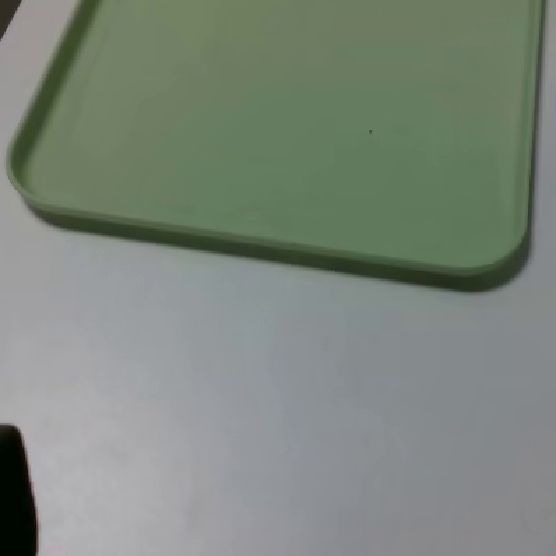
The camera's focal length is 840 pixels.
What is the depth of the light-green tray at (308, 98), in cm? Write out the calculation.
Real span ≈ 26.0 cm
Opposite edges: (45, 79), (535, 111)
Span in pixels = √((535 − 45)² + (111 − 79)²) = 491 px
Depth = focal length × real span ÷ span in pixels = 840 × 26.0 ÷ 491 = 44.5 cm
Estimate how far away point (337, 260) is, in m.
0.401
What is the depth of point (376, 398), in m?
0.368
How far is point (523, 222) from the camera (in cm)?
41.2
